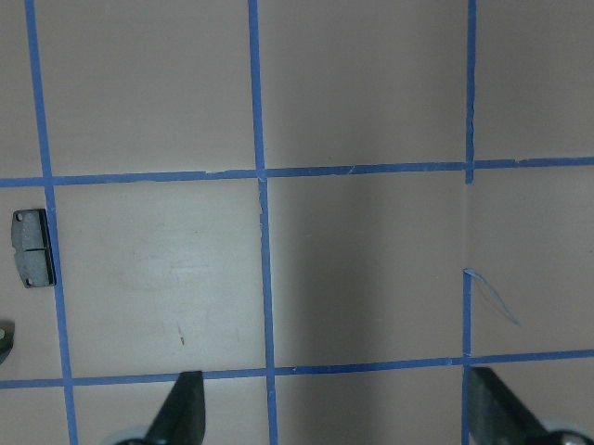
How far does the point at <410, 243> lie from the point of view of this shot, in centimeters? 50.7 centimeters
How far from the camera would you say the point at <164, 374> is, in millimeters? 513 millimeters
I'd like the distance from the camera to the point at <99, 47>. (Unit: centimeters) 46.7 centimeters
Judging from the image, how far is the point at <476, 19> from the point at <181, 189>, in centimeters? 38.2 centimeters
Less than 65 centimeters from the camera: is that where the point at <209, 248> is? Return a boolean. true
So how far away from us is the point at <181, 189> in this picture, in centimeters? 48.8 centimeters
